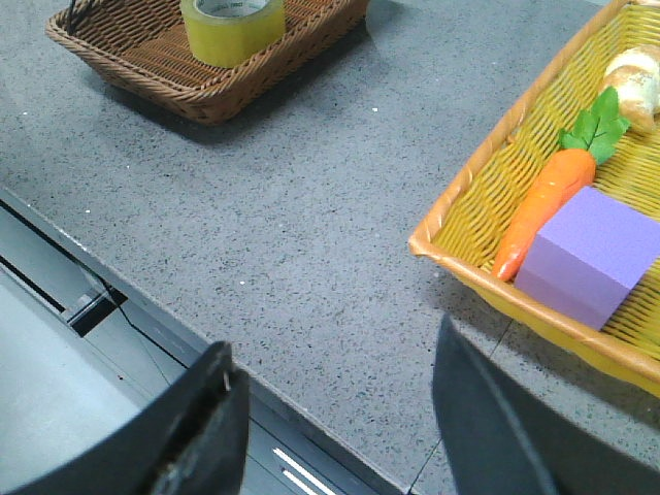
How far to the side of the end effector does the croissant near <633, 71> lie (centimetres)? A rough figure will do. right: 26 cm
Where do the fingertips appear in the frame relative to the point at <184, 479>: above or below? above
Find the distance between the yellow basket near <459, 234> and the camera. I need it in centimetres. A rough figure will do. ~35 cm
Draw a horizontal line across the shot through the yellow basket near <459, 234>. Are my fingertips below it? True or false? true
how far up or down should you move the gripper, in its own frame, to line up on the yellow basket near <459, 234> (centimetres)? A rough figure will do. down: 5 cm
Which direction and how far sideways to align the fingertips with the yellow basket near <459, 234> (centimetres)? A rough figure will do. right: 9 cm
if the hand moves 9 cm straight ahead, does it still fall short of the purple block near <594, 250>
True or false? true
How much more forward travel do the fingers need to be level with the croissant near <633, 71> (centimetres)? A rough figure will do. ~37 cm
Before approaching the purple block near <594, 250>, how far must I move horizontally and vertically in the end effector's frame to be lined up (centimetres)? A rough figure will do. right: 15 cm, then down: 4 cm
